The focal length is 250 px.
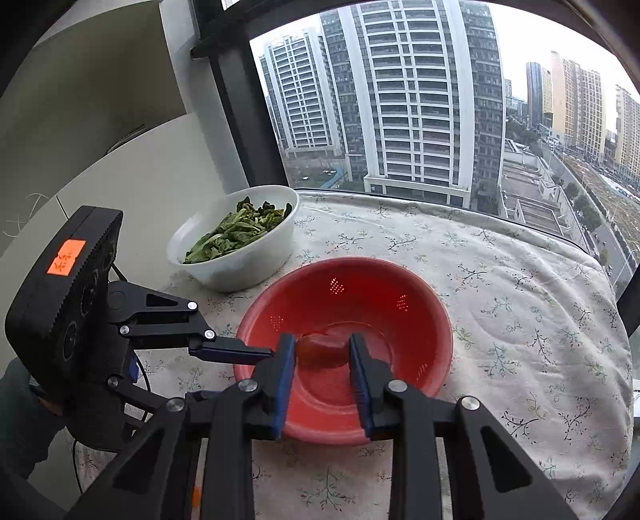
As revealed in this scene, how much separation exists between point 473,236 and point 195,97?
69.4cm

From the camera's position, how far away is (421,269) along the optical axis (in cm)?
30.9

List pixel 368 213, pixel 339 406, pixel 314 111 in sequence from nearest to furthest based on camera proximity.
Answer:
pixel 339 406 < pixel 368 213 < pixel 314 111

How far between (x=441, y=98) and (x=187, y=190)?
24.62 inches

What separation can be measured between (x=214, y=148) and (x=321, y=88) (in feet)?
1.04

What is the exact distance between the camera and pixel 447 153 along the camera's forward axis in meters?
0.46

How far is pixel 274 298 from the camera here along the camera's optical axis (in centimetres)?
25.3

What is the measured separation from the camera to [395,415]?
0.212 feet

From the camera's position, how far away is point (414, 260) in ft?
1.06

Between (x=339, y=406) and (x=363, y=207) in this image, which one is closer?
(x=339, y=406)

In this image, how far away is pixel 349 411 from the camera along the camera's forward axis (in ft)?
0.59

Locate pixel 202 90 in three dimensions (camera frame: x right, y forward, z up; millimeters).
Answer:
(-308, 440, 484)

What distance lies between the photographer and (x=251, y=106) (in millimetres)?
522

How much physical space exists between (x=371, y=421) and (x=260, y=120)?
0.71 metres

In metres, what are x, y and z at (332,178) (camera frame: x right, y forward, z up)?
(0.030, 0.637, 0.274)

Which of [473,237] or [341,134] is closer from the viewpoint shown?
[473,237]

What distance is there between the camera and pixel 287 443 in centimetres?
18.4

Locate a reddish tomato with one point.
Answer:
[320,351]
